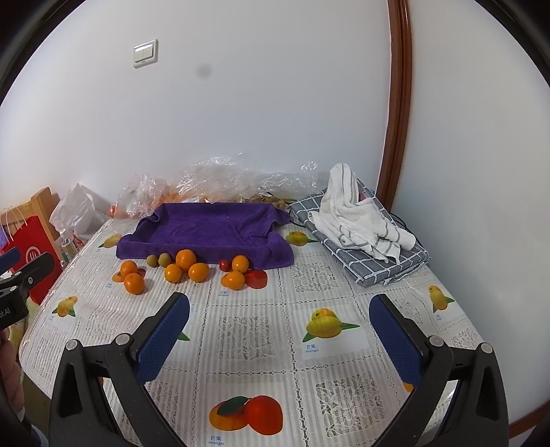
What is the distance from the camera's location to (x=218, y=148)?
23.28 inches

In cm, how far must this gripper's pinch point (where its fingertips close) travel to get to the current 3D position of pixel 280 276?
25.3

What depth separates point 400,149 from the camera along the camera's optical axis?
57.2 centimetres

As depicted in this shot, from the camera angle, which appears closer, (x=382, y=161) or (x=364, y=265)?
(x=364, y=265)

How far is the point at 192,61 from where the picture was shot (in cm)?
42.4

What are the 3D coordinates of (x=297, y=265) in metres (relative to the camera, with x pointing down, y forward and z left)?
(0.061, 0.406, -0.034)

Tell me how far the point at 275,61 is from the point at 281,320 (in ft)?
2.104

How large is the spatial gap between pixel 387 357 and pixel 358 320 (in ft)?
0.255

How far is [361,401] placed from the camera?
0.181 meters

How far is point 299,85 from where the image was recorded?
505mm

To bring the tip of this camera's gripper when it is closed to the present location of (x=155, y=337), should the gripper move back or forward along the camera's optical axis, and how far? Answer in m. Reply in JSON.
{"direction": "back", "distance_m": 0.060}

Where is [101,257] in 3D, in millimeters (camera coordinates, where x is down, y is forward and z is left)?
(59, 379, 435)

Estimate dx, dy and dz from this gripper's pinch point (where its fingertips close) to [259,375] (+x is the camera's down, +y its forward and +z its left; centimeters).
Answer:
(13.8, 8.7, 2.7)

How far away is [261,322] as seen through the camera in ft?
0.959

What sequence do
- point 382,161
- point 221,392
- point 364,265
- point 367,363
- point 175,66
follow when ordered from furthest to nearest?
point 382,161 → point 175,66 → point 364,265 → point 367,363 → point 221,392

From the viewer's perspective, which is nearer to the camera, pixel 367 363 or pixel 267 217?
pixel 367 363

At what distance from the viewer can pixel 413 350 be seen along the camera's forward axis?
0.060 meters

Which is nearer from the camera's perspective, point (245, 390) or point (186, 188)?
point (245, 390)

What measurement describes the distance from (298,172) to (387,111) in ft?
1.282

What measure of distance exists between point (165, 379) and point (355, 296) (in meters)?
0.321

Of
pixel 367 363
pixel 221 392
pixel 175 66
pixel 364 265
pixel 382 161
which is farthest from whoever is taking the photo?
pixel 382 161

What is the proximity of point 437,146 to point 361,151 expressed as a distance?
264mm

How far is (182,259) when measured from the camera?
35.8 cm

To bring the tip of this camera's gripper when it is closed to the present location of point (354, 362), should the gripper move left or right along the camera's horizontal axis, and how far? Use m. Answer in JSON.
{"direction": "right", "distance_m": 0.097}

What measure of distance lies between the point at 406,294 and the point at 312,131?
0.512 metres

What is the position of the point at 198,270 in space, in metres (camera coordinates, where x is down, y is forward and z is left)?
(0.064, 0.349, 0.142)

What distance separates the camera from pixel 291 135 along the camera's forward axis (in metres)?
0.590
